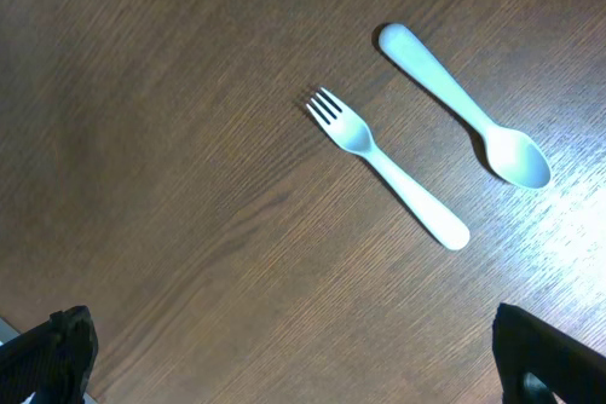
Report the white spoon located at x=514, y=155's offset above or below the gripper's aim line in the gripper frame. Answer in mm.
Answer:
27 millimeters down
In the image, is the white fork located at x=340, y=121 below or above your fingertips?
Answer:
above
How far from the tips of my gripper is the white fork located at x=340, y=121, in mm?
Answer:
217 millimeters
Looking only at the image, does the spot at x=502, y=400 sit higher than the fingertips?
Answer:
no
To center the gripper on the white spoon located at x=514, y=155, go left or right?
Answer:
right
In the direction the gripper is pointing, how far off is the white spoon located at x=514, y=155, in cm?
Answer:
19.5 centimeters
